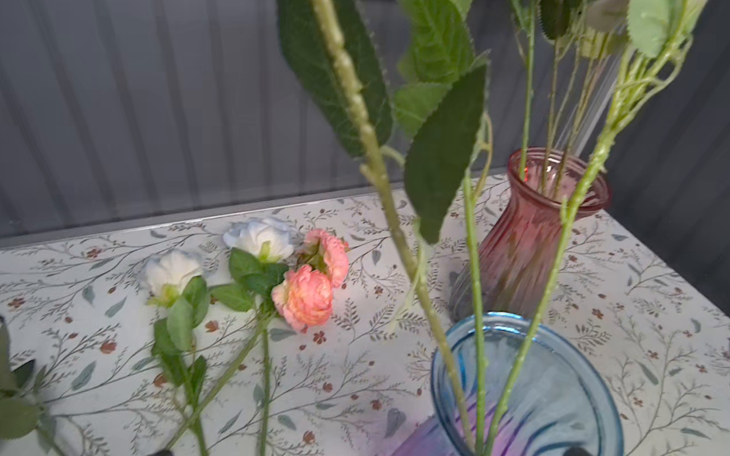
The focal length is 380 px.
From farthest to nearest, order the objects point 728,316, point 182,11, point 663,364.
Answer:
point 728,316, point 663,364, point 182,11

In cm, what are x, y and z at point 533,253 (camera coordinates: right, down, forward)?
(17.4, 2.6, 39.6)

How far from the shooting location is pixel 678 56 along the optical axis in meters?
0.195

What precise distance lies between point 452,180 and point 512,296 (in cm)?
35.7

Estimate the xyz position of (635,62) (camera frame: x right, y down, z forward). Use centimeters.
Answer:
(13.8, -7.8, 20.0)

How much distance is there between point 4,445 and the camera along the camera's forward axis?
33.9cm

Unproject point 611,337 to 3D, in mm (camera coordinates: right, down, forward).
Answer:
(337, 141, 518)

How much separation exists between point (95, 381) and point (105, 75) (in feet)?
1.069

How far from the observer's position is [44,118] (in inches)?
18.54

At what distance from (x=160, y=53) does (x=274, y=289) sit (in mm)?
298

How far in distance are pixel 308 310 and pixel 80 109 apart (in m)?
0.360

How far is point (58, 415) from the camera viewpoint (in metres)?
0.363

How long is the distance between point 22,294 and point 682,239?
0.999m

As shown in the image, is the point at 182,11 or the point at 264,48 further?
the point at 264,48

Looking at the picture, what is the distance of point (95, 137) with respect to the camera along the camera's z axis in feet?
1.652

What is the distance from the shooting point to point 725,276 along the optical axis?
2.070 ft

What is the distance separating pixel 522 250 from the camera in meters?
0.398

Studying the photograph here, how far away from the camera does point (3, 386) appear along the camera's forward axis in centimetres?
34.6

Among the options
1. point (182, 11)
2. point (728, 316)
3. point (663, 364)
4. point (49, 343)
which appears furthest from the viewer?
point (728, 316)

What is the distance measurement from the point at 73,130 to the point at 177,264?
22.1 centimetres

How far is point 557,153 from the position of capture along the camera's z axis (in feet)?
1.356

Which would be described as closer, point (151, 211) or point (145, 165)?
point (145, 165)
